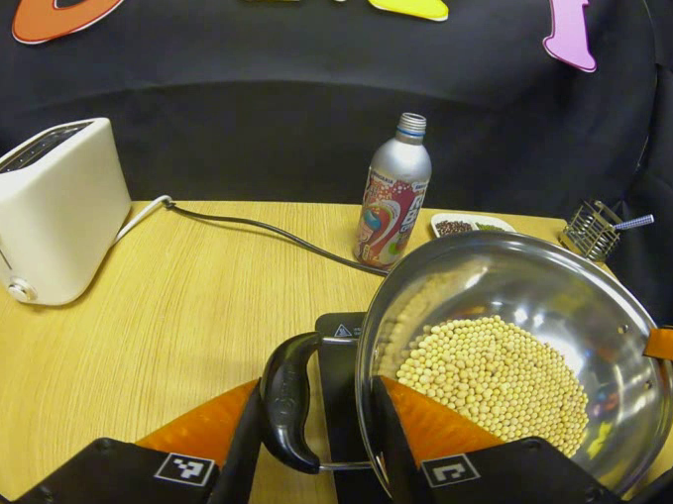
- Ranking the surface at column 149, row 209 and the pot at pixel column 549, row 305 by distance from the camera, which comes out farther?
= surface at column 149, row 209
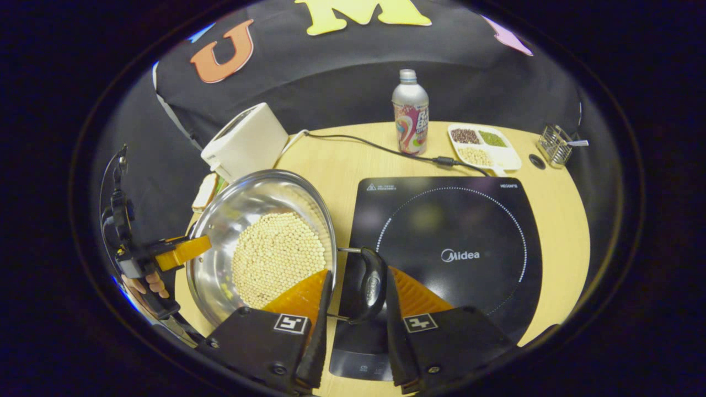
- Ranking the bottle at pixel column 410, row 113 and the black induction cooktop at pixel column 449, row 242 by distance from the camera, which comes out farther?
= bottle
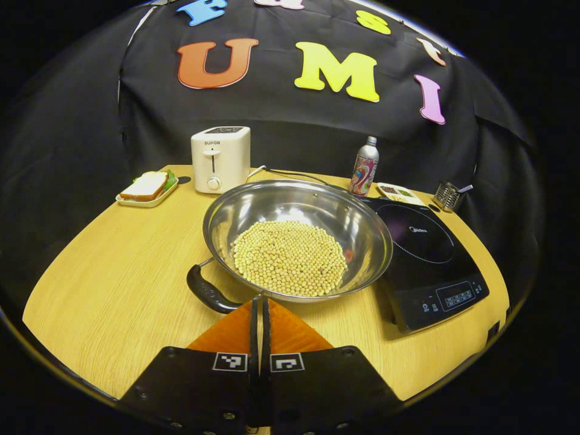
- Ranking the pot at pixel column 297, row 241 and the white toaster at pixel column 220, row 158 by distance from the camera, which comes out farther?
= white toaster
